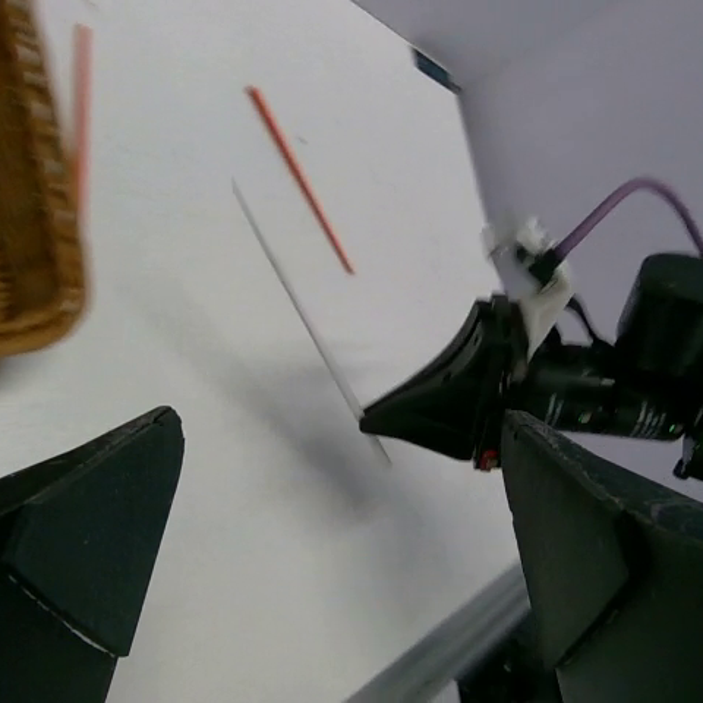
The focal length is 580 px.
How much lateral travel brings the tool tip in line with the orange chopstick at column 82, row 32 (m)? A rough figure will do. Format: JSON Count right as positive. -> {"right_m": -0.19}
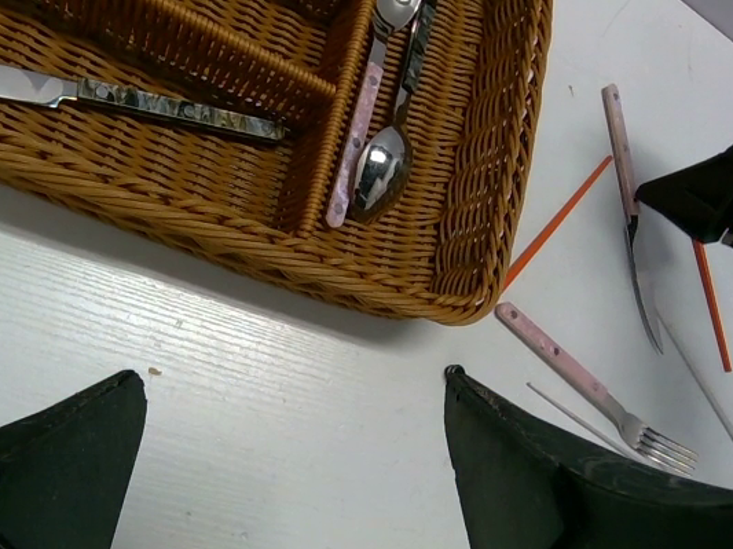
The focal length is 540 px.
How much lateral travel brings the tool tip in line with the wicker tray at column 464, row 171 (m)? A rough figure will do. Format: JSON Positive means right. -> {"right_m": 0.11}
